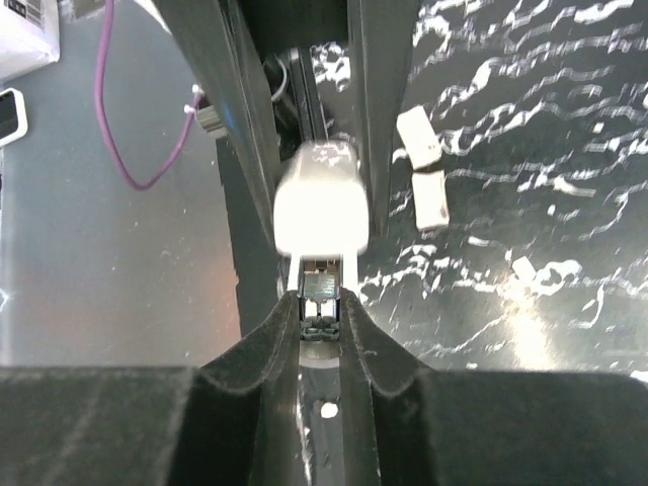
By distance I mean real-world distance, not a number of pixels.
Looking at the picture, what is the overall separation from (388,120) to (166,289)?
430 millimetres

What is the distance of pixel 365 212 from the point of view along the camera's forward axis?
115 mm

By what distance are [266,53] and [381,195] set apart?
0.079m

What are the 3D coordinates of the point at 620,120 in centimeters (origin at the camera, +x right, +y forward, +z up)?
(27.6, 36.6, 11.8)

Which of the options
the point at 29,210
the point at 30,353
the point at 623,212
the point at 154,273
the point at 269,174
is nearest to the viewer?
the point at 269,174

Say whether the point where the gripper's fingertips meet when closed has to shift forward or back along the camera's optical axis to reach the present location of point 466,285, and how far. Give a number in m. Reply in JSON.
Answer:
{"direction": "forward", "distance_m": 0.230}

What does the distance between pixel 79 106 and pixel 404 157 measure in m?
0.494

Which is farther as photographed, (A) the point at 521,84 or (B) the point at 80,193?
(B) the point at 80,193

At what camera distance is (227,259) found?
0.462 m

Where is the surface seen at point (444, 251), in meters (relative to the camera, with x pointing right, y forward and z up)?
(0.119, 0.391, -0.004)

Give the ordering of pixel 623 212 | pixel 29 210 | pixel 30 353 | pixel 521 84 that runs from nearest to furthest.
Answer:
pixel 623 212 < pixel 521 84 < pixel 30 353 < pixel 29 210

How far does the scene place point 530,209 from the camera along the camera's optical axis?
1.231 ft

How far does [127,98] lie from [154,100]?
0.050m

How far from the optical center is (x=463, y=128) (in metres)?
0.409

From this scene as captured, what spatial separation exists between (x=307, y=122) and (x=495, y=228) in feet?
0.784

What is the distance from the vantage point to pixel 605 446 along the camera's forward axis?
3.0 cm

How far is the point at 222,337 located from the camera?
0.445m

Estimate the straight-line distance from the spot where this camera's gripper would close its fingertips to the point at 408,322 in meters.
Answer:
0.259

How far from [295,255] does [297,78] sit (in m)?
0.413

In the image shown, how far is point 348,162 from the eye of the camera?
5.47 inches

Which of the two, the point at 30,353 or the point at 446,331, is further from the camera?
the point at 30,353

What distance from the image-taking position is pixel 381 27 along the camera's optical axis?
101mm

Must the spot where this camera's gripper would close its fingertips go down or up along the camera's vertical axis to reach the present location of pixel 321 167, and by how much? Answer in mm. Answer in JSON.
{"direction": "up", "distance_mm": 46}

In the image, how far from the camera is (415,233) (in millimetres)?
403

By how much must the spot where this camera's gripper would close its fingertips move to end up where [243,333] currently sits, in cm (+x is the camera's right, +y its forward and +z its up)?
(-8.8, 28.9, -7.6)

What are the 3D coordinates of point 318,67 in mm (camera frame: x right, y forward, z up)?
(-7, 474, 215)
